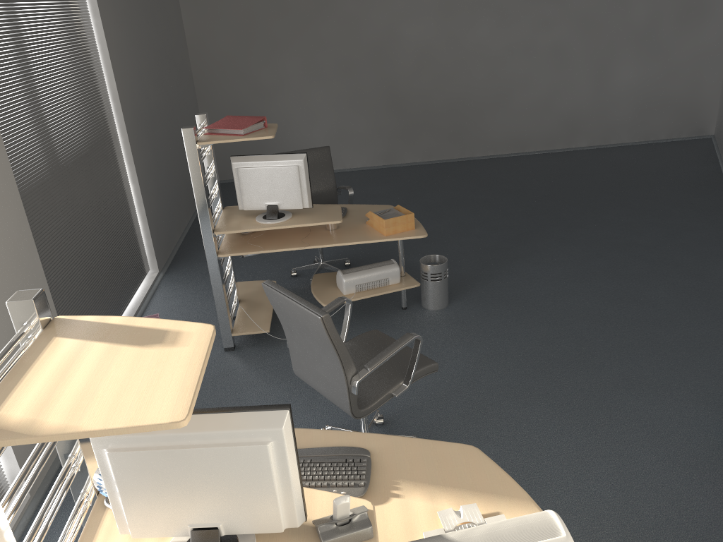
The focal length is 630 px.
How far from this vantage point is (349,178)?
8222mm

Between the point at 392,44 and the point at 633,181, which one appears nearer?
the point at 633,181

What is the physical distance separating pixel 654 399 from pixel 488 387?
93 centimetres

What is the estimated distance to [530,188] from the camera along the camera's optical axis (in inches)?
285

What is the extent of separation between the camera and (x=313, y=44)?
7.92 m

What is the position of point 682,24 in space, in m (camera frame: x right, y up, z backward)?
(4.16, 3.20, -8.11)

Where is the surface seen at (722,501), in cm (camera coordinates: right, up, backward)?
(164, -105, -284)

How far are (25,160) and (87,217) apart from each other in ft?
2.71

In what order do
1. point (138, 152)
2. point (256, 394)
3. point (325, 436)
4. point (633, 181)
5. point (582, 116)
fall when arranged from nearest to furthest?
point (325, 436)
point (256, 394)
point (138, 152)
point (633, 181)
point (582, 116)

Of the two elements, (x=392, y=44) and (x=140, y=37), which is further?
(x=392, y=44)

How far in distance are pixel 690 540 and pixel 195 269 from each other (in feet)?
14.6

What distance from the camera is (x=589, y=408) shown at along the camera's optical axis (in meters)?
3.52

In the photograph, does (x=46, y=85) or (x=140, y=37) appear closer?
(x=46, y=85)

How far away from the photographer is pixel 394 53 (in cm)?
803

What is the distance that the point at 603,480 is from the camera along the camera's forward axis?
119 inches

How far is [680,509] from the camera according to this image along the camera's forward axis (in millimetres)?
2815

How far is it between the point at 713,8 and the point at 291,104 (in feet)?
18.3

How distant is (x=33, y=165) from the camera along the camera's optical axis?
3.66 metres

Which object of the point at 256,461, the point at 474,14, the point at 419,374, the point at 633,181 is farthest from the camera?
the point at 474,14

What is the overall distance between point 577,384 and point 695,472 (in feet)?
2.75

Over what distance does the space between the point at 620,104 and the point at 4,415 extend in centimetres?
872

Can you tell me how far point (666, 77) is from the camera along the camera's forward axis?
8.37 metres

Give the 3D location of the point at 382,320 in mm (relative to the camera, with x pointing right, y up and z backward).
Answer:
(155, -364, -4647)
